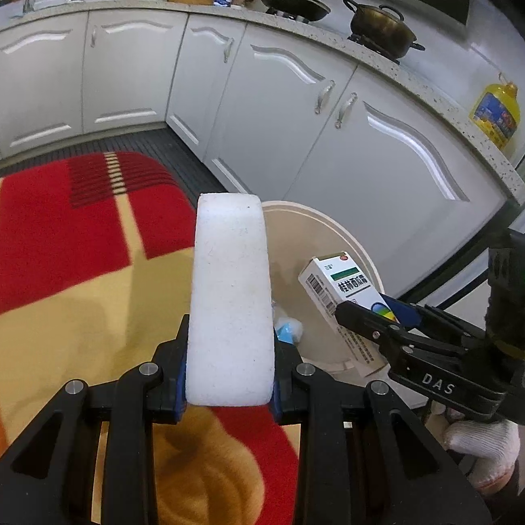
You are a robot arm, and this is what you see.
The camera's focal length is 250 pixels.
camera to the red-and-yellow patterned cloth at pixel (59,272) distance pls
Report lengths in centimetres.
15.0

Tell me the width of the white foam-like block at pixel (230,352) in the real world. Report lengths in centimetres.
2.7

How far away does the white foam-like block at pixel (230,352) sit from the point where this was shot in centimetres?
7.6

